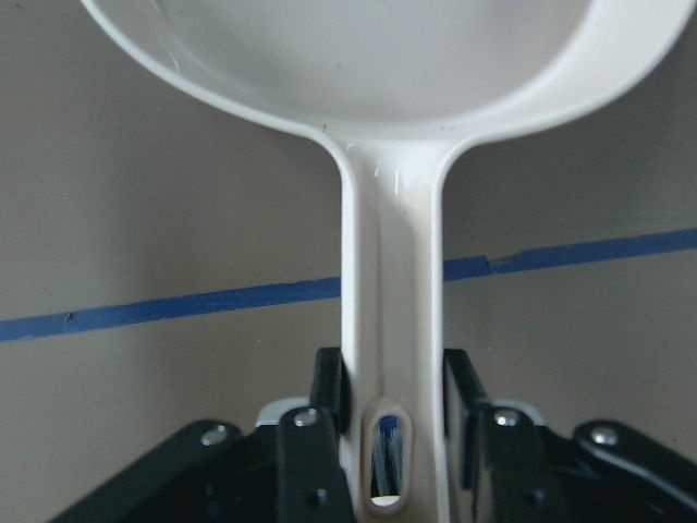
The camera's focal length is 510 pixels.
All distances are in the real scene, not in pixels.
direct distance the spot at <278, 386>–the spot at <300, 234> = 0.075 m
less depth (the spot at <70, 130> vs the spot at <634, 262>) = the spot at <70, 130>
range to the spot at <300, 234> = 0.231 m
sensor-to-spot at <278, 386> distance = 0.246 m
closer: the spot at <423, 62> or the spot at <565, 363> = the spot at <423, 62>
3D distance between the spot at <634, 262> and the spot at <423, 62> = 0.139 m
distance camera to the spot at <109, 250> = 0.226 m
